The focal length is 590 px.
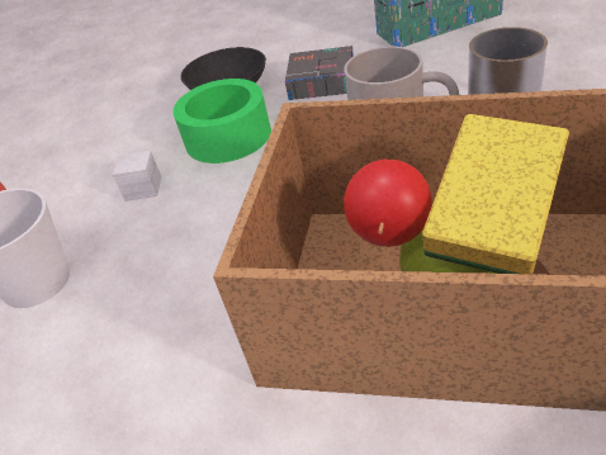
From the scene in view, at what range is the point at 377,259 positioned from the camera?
506 millimetres

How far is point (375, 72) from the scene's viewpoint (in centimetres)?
64.6

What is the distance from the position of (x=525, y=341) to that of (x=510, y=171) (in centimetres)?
11.2

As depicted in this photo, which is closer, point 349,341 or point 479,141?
point 349,341

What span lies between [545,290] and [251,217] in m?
0.192

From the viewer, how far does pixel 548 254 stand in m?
0.478

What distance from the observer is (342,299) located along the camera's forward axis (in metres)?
0.346

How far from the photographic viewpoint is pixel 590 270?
0.457 metres

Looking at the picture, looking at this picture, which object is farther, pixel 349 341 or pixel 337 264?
pixel 337 264

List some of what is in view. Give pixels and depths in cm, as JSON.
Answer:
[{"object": "sponge", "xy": [496, 195], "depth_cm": 37.5}, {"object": "cup", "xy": [17, 262], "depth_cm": 49.7}, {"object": "bowl", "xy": [225, 66], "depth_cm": 81.8}]

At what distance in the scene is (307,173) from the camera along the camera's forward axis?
53.3 centimetres

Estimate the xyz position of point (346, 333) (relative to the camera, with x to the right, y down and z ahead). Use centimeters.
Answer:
(2.8, 6.8, 36.8)

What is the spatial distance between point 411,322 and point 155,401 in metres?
0.211

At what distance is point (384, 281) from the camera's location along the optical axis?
1.078 feet

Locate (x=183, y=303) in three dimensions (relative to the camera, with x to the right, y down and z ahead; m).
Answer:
(-0.104, 0.066, 0.510)

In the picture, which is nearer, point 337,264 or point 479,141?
point 479,141

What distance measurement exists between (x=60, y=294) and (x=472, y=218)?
38.2 centimetres

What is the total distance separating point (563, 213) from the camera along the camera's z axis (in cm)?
50.8
